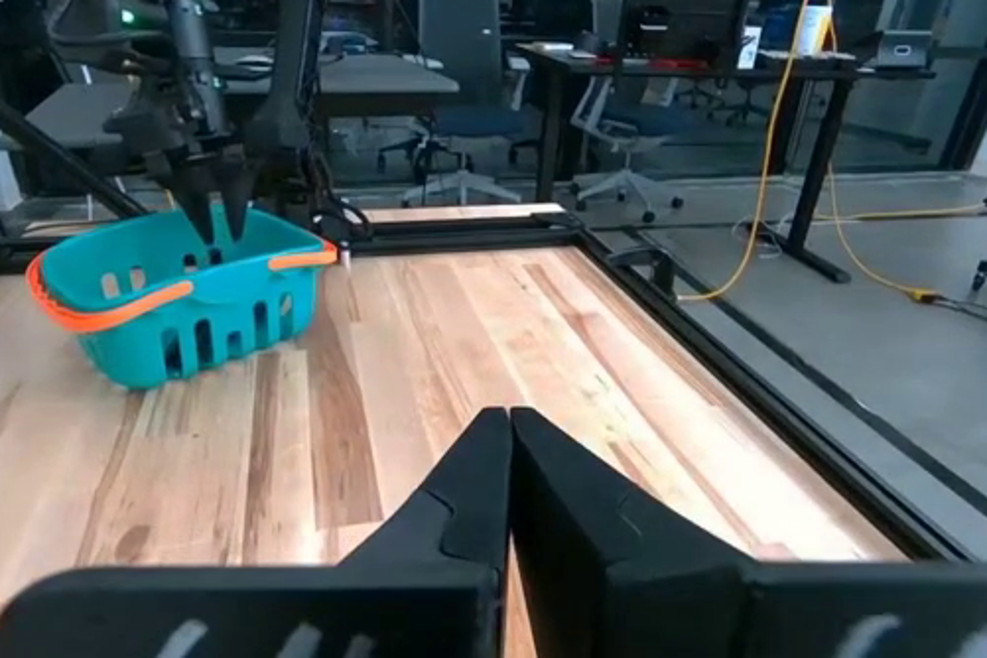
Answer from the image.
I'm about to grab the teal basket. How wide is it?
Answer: 0.214 metres wide.
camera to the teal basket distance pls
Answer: 0.490 metres or so.
